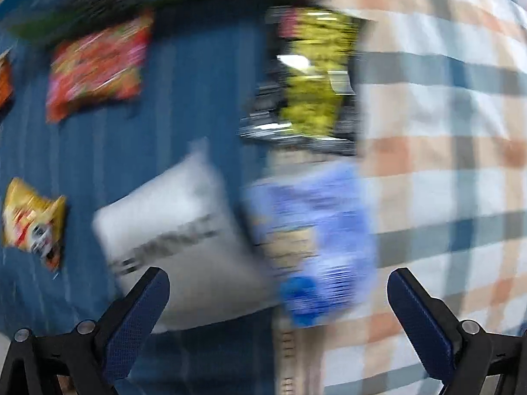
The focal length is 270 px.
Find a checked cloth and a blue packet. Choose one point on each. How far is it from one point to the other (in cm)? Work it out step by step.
Checked cloth: pixel (453, 116), depth ≈ 17.5 cm
Blue packet: pixel (319, 228), depth ≈ 13.0 cm
Offset across the image ≈ 14.5 cm
Depth offset = 17.5 − 13.0 = 4.5 cm
Total distance = √(offset across the image² + depth offset²) = √(14.5² + 4.5²) = 15.2 cm
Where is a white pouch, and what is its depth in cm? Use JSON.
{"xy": [177, 228], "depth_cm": 13.4}
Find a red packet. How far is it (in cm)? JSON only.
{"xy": [99, 69], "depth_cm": 16.6}
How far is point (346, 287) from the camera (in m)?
0.13
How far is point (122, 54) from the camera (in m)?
0.17
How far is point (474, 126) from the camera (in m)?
0.17
